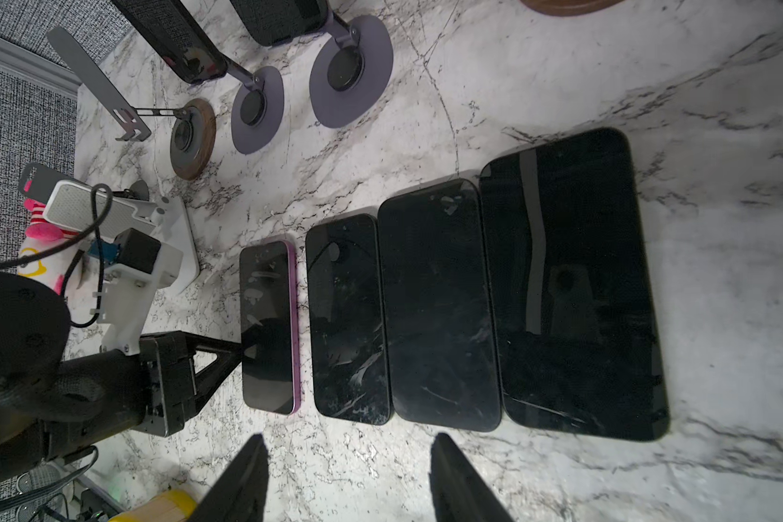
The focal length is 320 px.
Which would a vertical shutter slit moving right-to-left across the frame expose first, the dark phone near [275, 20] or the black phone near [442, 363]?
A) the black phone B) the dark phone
A)
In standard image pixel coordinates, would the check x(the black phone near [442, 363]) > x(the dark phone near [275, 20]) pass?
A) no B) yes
B)
